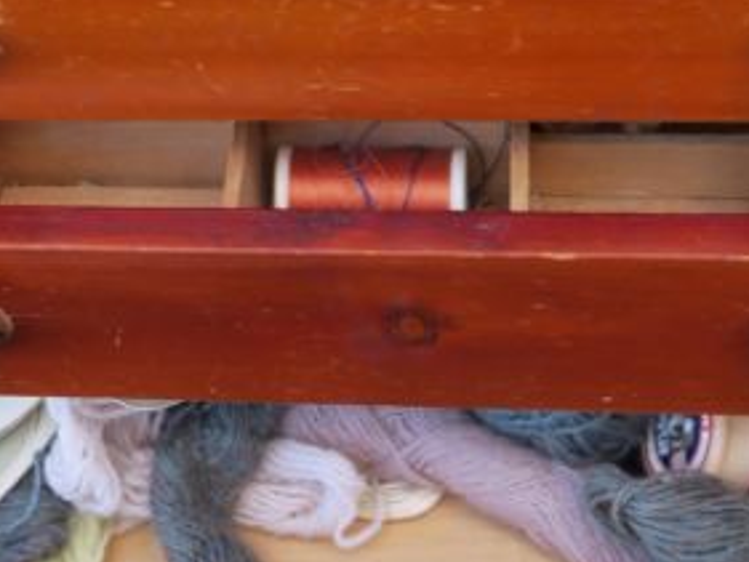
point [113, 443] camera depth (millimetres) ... 694
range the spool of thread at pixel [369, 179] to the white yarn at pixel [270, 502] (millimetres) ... 87
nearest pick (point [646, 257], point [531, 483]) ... point [646, 257]
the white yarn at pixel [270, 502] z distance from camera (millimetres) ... 678
